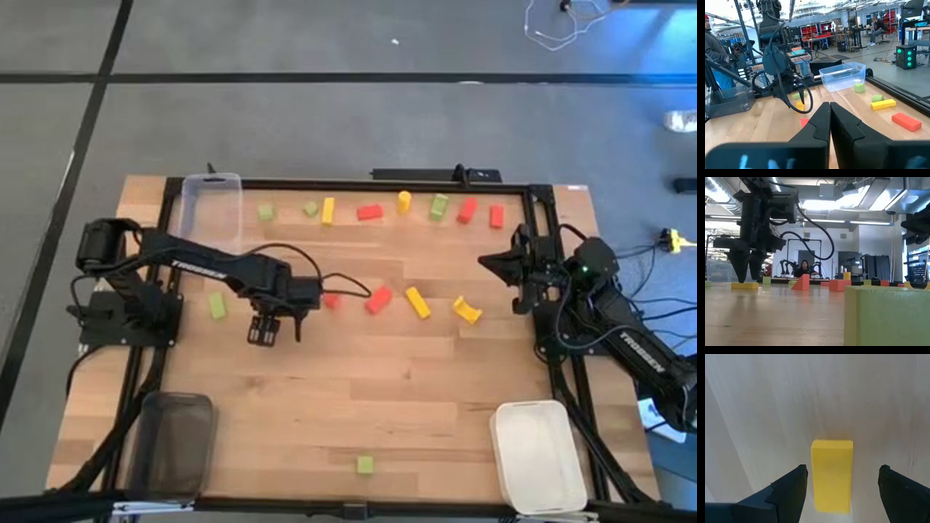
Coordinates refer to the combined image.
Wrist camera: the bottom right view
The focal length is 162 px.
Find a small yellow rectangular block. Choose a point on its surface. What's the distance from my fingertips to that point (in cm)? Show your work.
Where the fingertips would meet: at (842, 474), depth ≈ 11.0 cm
Small yellow rectangular block: at (832, 475), depth ≈ 11.4 cm
Forward = object depth - fingertip depth = 11.4 - 11.0 = 0.4 cm
Right of the fingertips ≈ -0.7 cm
Down from the fingertips ≈ 0.2 cm
Total distance = √(forward² + right² + down²) = √(0.4² + (-0.7)² + 0.2²) = 0.8 cm
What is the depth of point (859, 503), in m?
0.142
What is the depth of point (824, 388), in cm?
10.9
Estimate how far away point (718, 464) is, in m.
0.147
